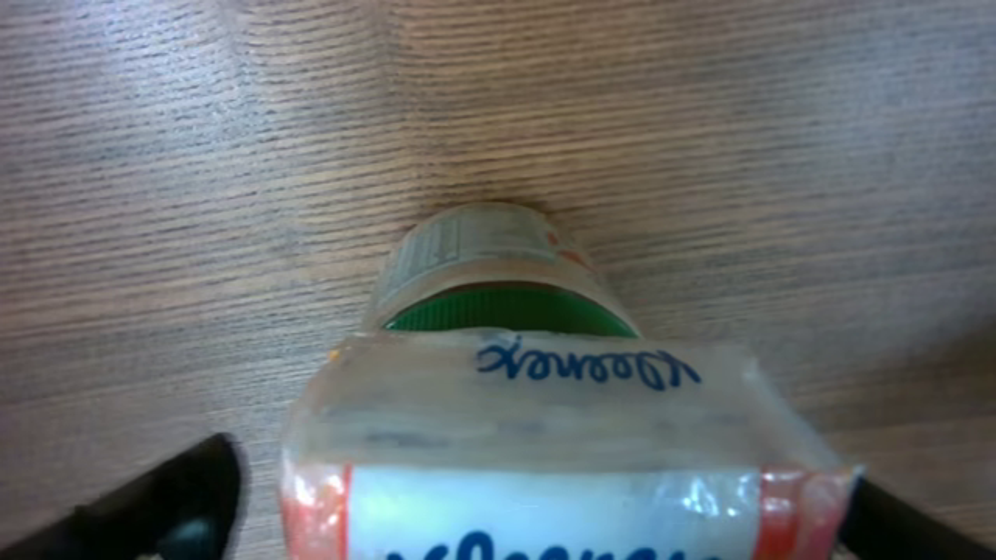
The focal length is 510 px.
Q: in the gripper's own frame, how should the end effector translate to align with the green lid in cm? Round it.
0cm right / 3cm up.

